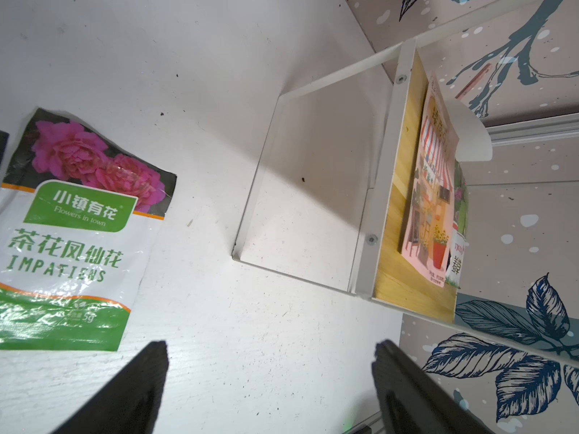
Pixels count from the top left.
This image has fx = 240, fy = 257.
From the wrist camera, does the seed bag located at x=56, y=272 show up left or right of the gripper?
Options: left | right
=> left
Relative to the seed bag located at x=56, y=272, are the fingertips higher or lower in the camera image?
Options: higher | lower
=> lower
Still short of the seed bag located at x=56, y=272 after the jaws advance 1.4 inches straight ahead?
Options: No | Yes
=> Yes
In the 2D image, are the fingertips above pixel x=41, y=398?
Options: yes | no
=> yes
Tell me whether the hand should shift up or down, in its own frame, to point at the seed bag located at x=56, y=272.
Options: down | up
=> down
